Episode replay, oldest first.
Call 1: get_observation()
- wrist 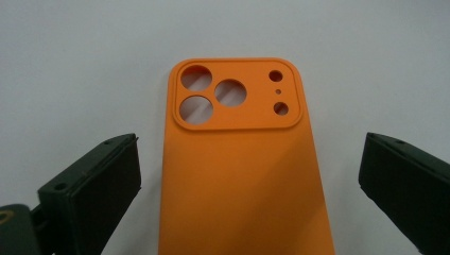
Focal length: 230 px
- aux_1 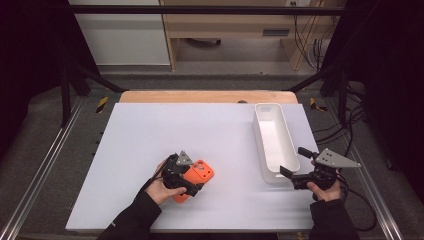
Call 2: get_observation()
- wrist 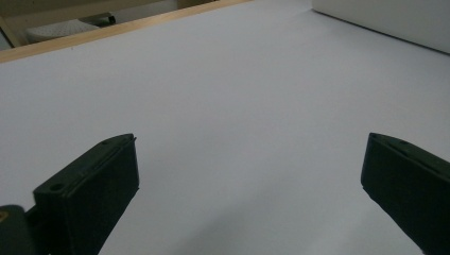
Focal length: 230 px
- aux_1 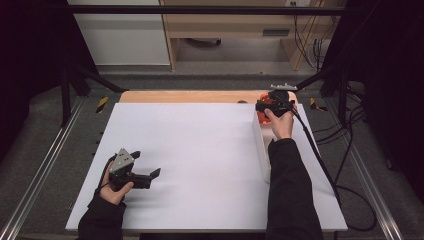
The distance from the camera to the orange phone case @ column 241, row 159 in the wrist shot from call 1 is 4.4 inches.
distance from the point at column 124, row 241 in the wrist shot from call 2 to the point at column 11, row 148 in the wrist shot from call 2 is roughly 5.3 inches
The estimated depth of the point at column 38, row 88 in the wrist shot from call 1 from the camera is 5.3 inches.
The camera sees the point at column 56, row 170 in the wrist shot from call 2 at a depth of 6.8 inches.
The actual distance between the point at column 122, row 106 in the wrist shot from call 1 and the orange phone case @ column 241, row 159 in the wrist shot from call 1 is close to 2.9 inches.
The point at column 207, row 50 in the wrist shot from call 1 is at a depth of 5.8 inches.
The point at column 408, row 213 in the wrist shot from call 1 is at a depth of 2.8 inches.
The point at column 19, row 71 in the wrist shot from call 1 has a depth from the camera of 5.4 inches.
